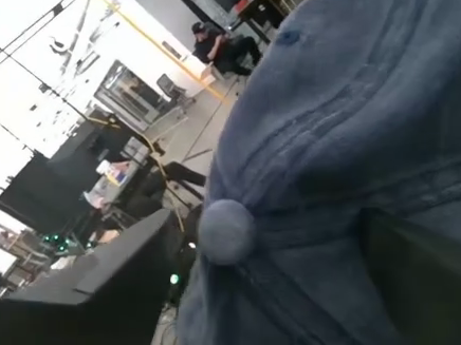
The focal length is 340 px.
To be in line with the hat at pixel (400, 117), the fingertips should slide 3.5 centimeters right.
